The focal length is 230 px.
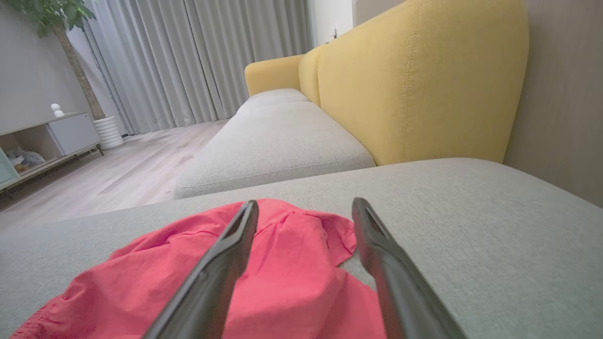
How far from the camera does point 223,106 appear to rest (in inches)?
135.78

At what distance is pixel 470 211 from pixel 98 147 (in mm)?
3378

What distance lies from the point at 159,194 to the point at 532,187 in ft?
5.268

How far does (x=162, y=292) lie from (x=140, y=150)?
2833 mm

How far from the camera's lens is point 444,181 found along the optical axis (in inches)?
14.25

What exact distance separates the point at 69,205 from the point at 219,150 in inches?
57.03

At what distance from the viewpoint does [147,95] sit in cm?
325.9

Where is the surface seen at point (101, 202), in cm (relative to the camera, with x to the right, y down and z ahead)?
(-123.4, 8.5, 140.8)

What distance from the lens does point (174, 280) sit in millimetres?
187

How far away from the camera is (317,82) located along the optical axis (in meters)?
1.519

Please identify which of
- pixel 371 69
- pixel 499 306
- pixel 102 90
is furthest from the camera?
pixel 102 90

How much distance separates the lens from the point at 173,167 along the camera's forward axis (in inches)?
71.14

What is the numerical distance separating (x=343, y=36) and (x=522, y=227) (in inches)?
39.56

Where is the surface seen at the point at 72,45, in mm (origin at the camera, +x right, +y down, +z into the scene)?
(-2580, -1612, 2465)

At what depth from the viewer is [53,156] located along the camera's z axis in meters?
2.045

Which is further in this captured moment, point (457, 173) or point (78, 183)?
point (78, 183)

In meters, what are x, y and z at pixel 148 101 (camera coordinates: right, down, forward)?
(-2.208, -1.253, 3.298)

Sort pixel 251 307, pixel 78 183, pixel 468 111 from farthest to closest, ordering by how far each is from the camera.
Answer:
1. pixel 78 183
2. pixel 468 111
3. pixel 251 307

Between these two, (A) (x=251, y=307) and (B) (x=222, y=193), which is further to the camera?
(B) (x=222, y=193)

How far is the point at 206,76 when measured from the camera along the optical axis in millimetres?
3251

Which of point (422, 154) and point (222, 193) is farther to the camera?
point (422, 154)

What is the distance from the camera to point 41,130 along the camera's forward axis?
1.939 metres

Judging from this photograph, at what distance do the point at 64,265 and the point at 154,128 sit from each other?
3.849m
